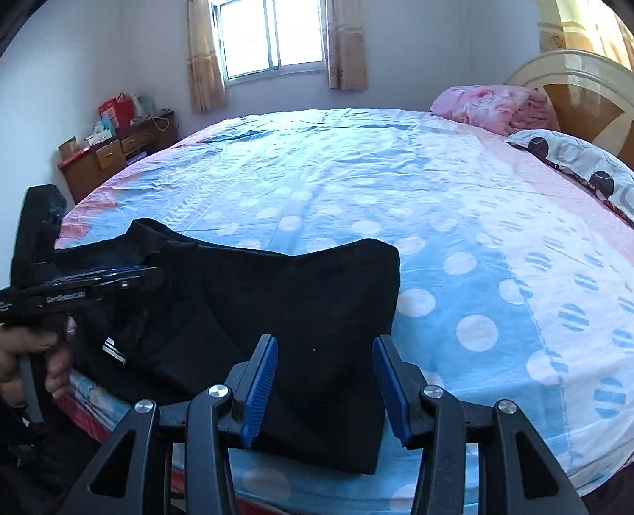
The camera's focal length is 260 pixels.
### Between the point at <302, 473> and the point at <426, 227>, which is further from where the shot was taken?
the point at <426, 227>

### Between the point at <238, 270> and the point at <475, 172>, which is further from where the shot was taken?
the point at <475, 172>

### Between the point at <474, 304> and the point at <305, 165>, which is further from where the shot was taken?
the point at <305, 165>

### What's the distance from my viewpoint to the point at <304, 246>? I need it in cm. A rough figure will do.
27 centimeters

